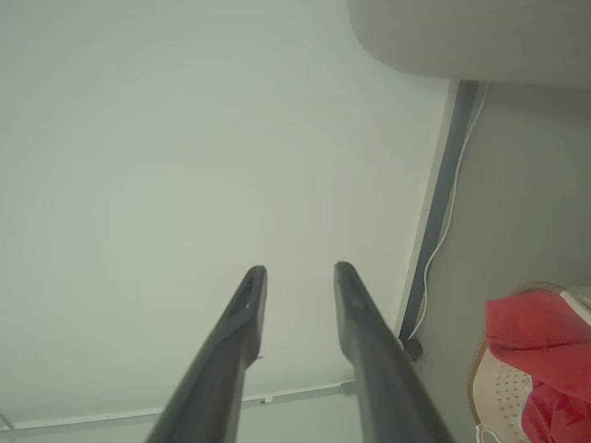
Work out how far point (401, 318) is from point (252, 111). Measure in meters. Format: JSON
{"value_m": 0.743}

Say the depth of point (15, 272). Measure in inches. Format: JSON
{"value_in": 26.3}

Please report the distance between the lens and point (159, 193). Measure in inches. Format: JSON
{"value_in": 25.6}

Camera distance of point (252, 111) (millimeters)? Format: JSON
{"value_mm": 614}

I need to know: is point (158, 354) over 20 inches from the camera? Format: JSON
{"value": true}

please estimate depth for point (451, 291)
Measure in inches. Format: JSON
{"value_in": 30.4}

